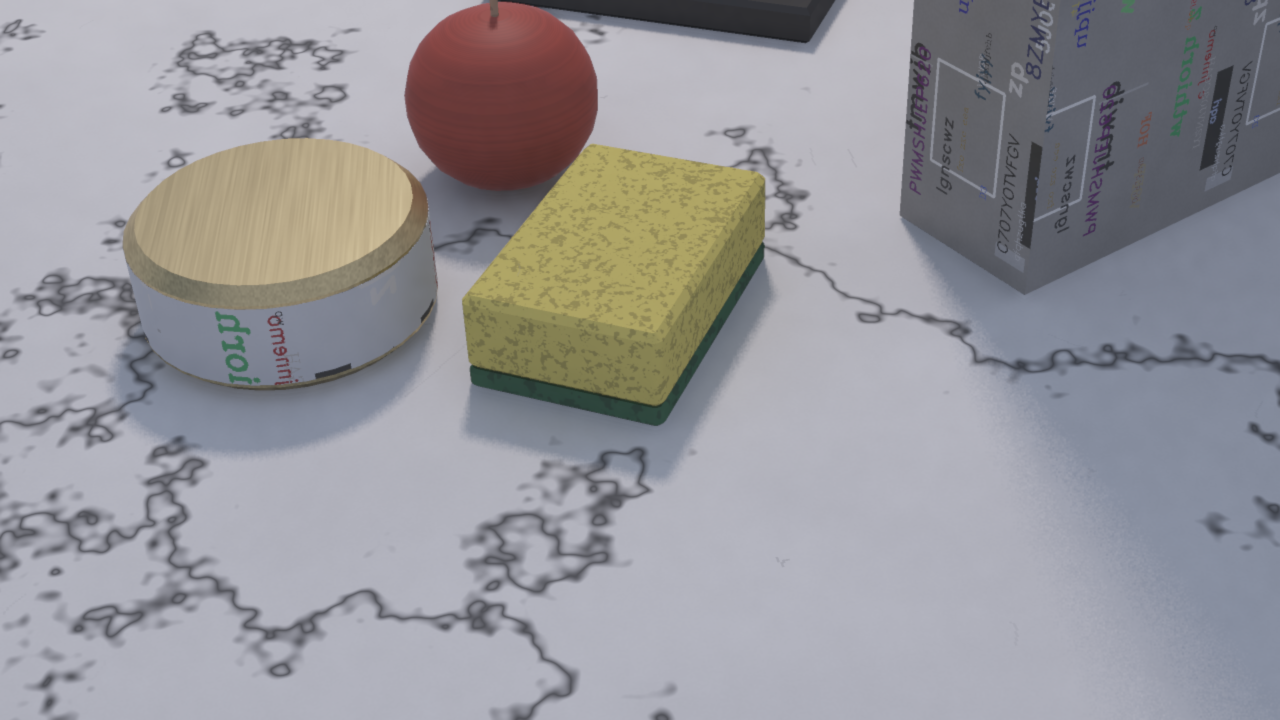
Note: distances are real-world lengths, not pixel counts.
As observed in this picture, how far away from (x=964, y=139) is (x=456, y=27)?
157 millimetres

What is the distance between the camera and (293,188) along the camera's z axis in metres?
0.50

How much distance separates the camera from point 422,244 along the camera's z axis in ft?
1.60

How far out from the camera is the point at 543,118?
0.53m

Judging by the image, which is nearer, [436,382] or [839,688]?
[839,688]

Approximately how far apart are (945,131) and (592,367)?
131 millimetres

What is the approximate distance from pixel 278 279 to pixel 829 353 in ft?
0.49

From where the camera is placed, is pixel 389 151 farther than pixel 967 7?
Yes

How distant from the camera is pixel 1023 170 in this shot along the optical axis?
19.12 inches

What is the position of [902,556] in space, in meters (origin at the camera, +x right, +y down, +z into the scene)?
(0.063, 0.047, 0.422)

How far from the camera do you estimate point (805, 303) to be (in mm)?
507

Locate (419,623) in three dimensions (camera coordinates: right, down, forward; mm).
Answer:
(-51, 61, 409)

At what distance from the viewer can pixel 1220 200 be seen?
541 mm

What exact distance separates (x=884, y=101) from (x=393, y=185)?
0.19 meters

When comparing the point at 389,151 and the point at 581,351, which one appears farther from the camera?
the point at 389,151

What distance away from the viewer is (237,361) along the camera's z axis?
0.47m

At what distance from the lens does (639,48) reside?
638 millimetres
